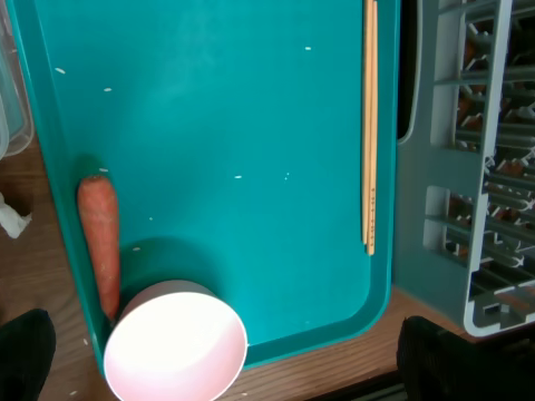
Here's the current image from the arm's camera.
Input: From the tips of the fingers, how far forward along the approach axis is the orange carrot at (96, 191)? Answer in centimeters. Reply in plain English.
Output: Close to 17.4 centimetres.
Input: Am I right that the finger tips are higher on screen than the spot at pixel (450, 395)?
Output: Yes.
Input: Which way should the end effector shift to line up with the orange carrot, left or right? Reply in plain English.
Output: For the orange carrot, it's left.
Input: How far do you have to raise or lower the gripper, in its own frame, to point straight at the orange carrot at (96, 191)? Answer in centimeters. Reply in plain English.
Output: It's 4.0 centimetres down in the gripper's frame.
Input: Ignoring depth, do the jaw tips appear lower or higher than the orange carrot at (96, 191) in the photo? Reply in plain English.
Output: In the photo, the jaw tips appear lower than the orange carrot at (96, 191).
